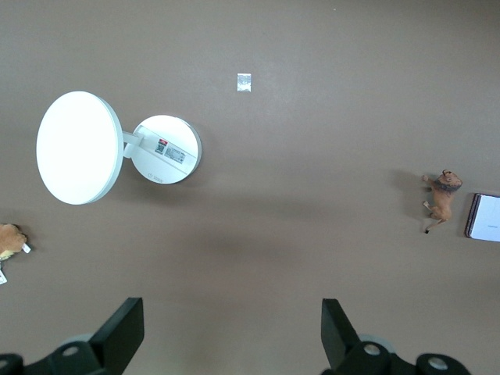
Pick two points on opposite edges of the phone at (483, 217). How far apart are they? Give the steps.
Physical size: about 9.0 cm
Endpoints: (481, 240), (486, 193)
Apparent size = sqrt((486 - 481)^2 + (240 - 193)^2) = 47 px
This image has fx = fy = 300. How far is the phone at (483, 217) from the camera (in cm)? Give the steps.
Distance from the camera = focal length * physical size / apparent size = 300 * 9.0 / 47 = 57.4 cm
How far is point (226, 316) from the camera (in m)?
0.612
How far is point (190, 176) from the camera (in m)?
0.559
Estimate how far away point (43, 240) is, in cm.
58.1
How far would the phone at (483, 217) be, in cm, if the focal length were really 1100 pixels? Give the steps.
Distance from the camera = focal length * physical size / apparent size = 1100 * 9.0 / 47 = 210.6 cm
